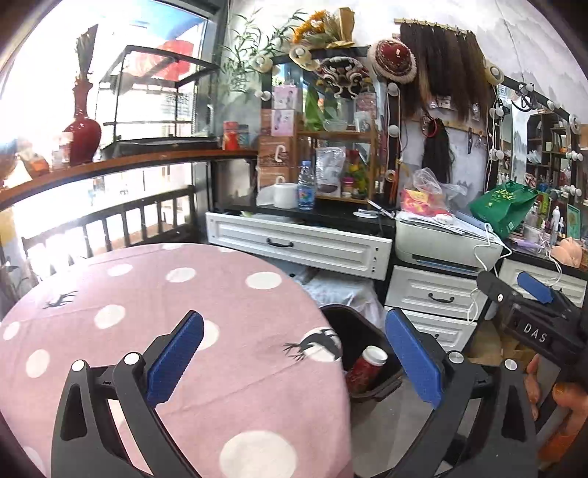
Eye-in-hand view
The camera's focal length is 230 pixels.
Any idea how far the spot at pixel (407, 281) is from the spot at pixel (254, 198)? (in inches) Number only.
31.6
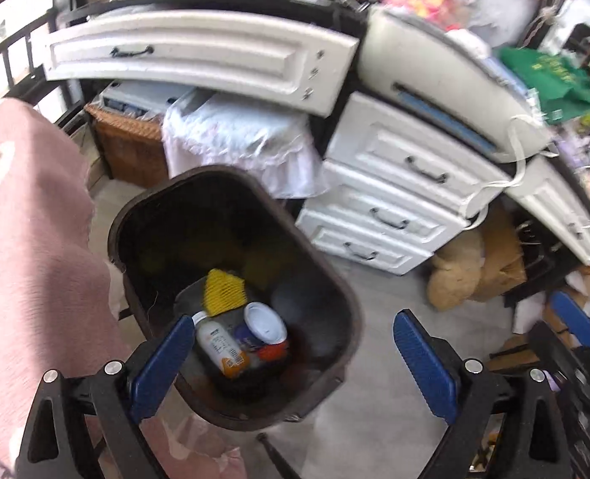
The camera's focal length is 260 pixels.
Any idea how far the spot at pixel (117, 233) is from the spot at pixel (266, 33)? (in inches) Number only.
13.3
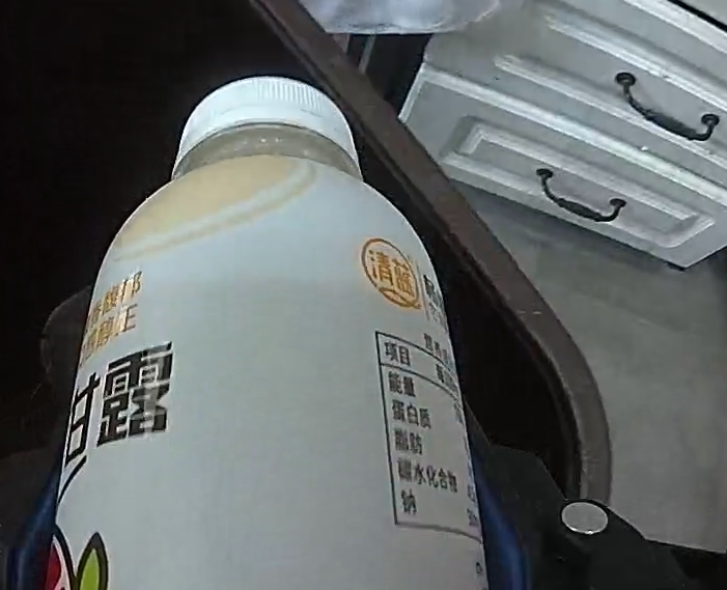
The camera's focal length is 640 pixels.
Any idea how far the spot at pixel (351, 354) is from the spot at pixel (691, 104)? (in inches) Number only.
20.8
